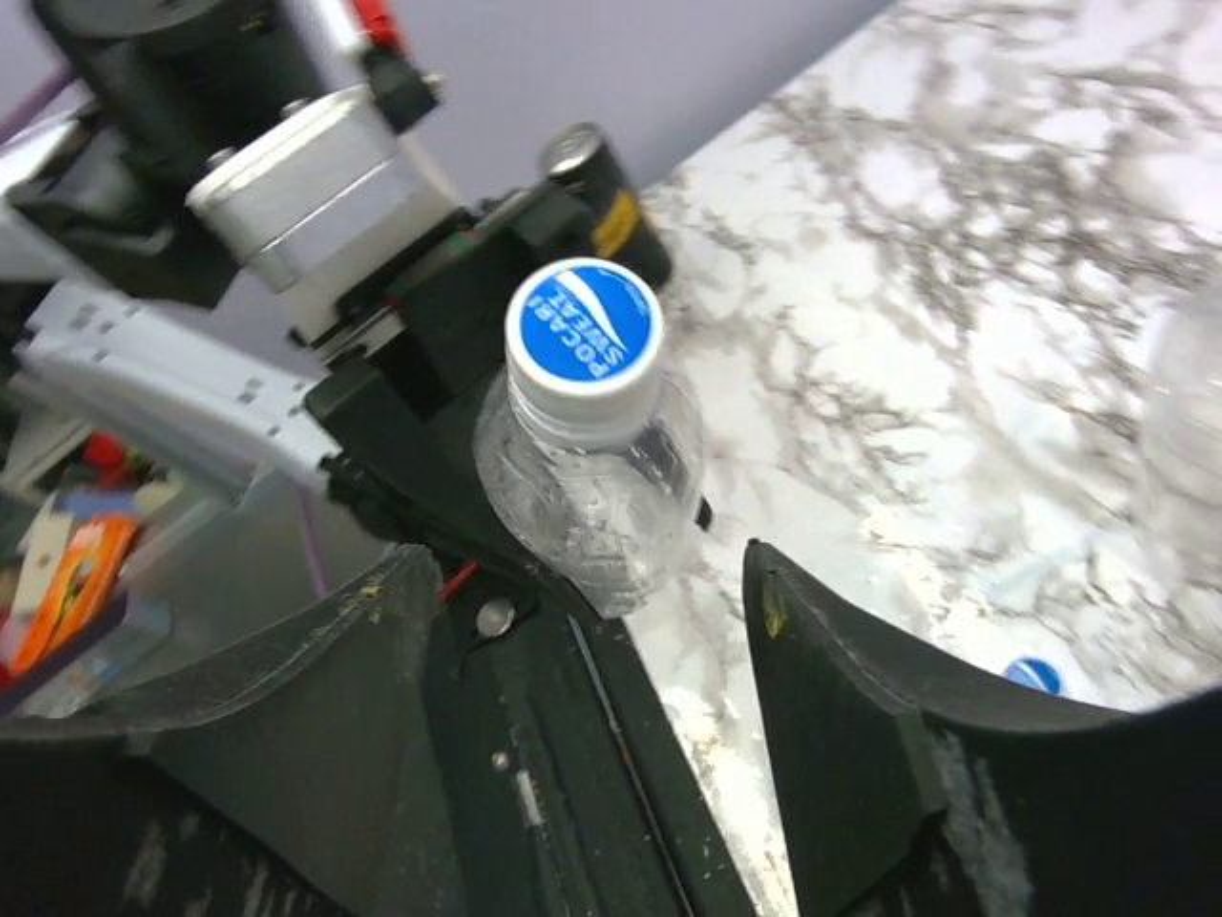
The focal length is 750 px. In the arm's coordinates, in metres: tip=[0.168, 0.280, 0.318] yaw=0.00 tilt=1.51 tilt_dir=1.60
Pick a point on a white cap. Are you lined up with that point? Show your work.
White cap: pixel (583, 319)
Spot straight below the gripper: (886, 824)
Error right in the image ≈ 0.016 m, after correcting for the viewing angle (in raw pixels, the point is left of the landing spot)
Error up in the image ≈ 0.033 m
Image right, in the arm's axes = (cos(yaw), sin(yaw)) = (cos(0.00), sin(0.00)) = (1.000, 0.000)
Image up, in the arm's axes = (-sin(yaw), cos(yaw)) = (0.000, 1.000)
Move = error right · image right + error up · image up = 0.016 · (1.000, 0.000) + 0.033 · (0.000, 1.000) = (0.016, 0.033) m
New position = tip + move = (0.168, 0.280) + (0.016, 0.033) = (0.184, 0.313) m
Length of the move = √(0.016² + 0.033²) = 0.037 m
Lined up (within 0.02 m)? 0.037 ≥ 0.02, so no
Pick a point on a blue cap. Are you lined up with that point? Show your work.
Blue cap: pixel (1033, 667)
Spot straight below the gripper: (886, 824)
Error right in the image ≈ 0.087 m
Error up in the image ≈ 0.063 m
Image right, in the arm's axes = (cos(yaw), sin(yaw)) = (cos(0.00), sin(0.00)) = (1.000, 0.000)
Image up, in the arm's axes = (-sin(yaw), cos(yaw)) = (0.000, 1.000)
Move = error right · image right + error up · image up = 0.087 · (1.000, 0.000) + 0.063 · (0.000, 1.000) = (0.087, 0.063) m
New position = tip + move = (0.168, 0.280) + (0.087, 0.063) = (0.255, 0.343) m
Length of the move = √(0.087² + 0.063²) = 0.107 m
Lined up (within 0.02 m)? 0.107 ≥ 0.02, so no
